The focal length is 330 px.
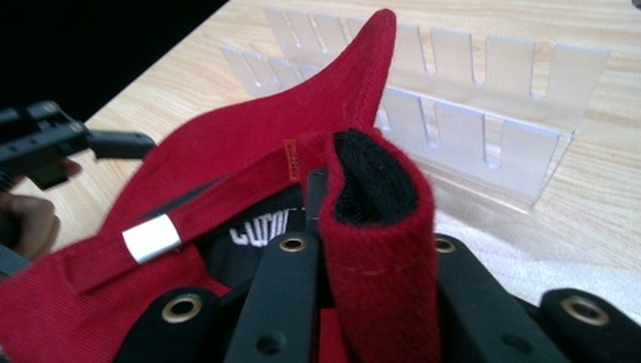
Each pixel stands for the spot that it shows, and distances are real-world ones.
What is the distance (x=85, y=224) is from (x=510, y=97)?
1.331ft

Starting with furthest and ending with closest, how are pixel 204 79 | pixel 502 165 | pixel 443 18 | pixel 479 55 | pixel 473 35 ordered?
pixel 204 79 → pixel 443 18 → pixel 473 35 → pixel 479 55 → pixel 502 165

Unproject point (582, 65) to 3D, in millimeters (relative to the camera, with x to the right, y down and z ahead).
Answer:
(152, -67, 188)

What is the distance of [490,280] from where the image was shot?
0.223 feet

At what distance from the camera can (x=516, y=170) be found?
188mm

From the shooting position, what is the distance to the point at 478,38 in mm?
316

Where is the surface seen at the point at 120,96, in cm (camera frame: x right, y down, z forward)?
(-29.3, -12.5, 47.9)

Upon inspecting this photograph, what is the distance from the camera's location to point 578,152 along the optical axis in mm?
218

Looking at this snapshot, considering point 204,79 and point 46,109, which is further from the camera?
point 204,79

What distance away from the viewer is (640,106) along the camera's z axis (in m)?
0.22

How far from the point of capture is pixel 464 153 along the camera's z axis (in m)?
0.21

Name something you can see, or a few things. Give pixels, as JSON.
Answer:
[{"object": "clear slotted rack", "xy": [486, 114]}]

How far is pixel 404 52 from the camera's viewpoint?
0.29 m

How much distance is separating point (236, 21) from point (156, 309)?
0.52 metres

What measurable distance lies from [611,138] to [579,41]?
10.8 centimetres

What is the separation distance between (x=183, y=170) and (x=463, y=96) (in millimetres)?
217

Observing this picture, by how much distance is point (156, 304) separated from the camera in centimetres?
6.2

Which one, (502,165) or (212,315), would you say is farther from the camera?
(502,165)
